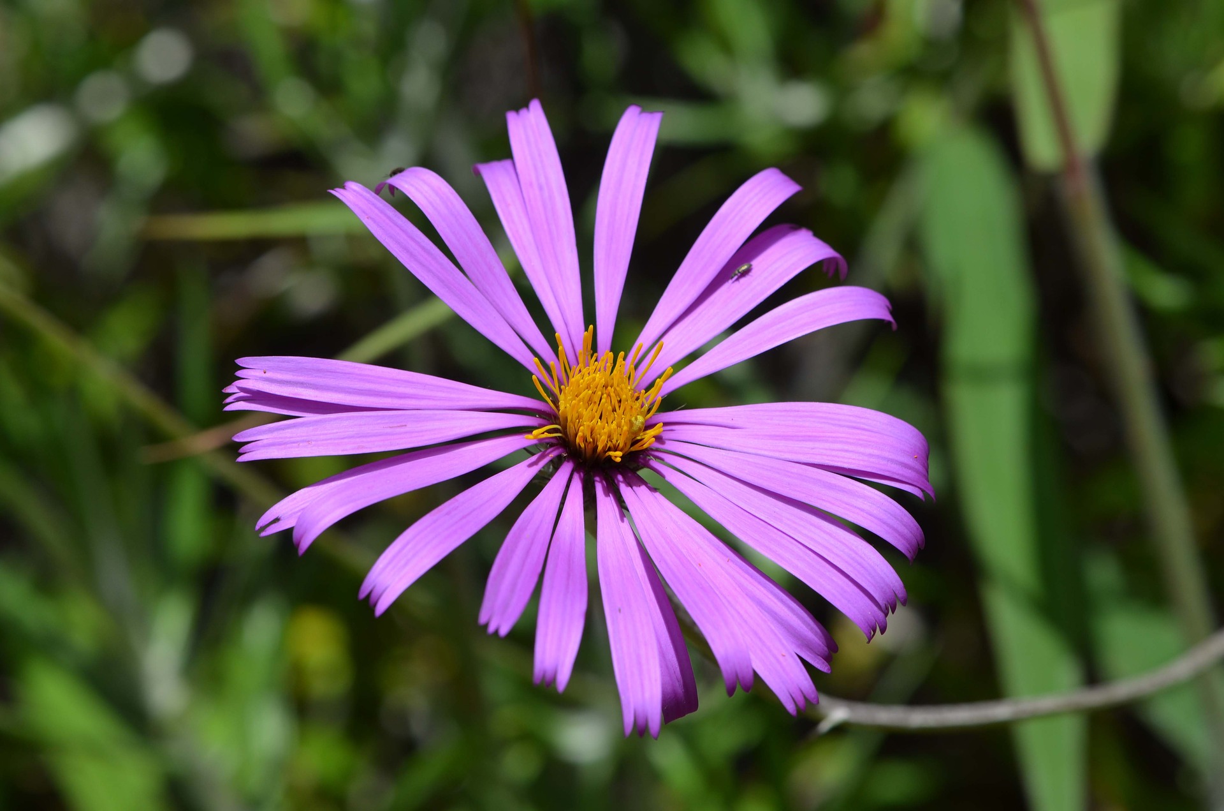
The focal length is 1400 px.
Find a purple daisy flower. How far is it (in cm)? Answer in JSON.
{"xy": [612, 434], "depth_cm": 9.9}
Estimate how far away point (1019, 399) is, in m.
0.127
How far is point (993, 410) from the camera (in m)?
0.127
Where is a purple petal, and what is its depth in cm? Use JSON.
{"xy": [367, 385], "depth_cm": 8.9}
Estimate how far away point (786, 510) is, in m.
0.091
